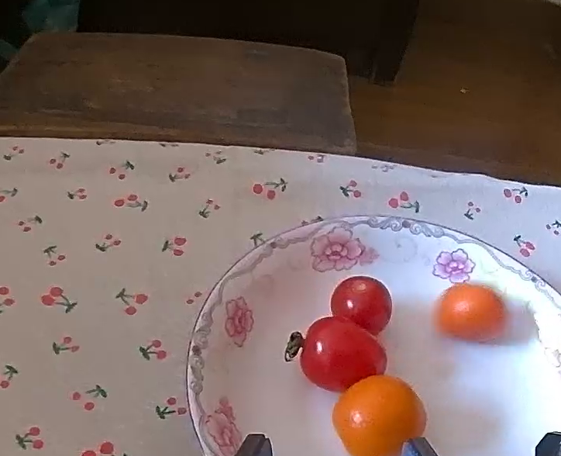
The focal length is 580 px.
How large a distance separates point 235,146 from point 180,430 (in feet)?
0.65

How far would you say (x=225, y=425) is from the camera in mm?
203

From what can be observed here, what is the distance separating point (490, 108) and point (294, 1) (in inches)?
15.68

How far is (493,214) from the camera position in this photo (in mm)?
351

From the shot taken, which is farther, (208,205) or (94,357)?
(208,205)

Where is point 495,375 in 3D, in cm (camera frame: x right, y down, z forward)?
(10.0, 6.7, 25.1)

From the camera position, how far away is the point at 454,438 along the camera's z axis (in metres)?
0.23

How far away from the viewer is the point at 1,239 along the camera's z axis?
29.0cm

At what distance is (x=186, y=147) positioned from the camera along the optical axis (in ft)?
1.17

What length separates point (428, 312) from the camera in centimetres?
27.3

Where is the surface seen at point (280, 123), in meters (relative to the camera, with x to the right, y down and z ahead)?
(-0.001, -0.072, 0.397)

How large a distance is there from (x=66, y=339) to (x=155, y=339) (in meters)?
0.04

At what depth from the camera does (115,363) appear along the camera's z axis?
243 millimetres

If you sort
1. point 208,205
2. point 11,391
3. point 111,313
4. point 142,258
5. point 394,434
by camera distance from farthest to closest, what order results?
point 208,205 → point 142,258 → point 111,313 → point 11,391 → point 394,434

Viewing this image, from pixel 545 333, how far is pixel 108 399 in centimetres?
20.4

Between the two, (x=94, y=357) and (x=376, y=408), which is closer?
(x=376, y=408)

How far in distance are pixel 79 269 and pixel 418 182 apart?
20.7 centimetres

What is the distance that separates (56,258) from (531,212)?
0.953ft

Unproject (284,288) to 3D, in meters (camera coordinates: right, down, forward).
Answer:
(0.002, 0.027, 0.262)

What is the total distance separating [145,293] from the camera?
0.28 m

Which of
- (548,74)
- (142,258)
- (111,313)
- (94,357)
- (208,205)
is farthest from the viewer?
(548,74)

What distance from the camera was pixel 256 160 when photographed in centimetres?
35.5

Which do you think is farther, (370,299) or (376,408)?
(370,299)
